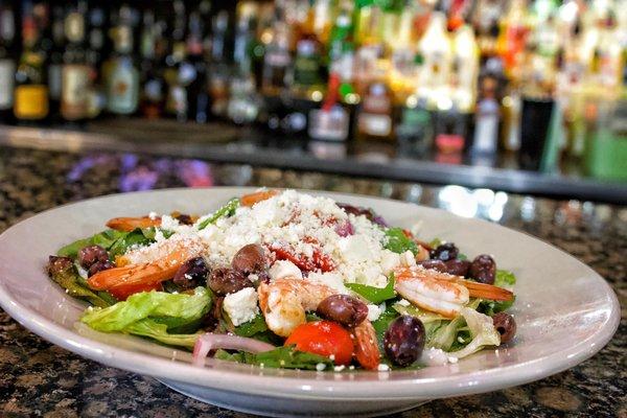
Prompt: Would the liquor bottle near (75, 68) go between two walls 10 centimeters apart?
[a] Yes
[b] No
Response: a

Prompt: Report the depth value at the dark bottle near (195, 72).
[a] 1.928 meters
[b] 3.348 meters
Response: b

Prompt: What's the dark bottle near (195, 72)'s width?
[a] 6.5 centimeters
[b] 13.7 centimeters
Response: a

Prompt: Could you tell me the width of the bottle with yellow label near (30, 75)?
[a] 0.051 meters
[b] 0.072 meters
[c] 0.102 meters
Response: b

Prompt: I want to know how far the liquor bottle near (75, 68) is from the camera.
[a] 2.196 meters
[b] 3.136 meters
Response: b

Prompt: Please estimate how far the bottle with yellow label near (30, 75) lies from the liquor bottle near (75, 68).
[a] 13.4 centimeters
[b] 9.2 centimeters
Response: a

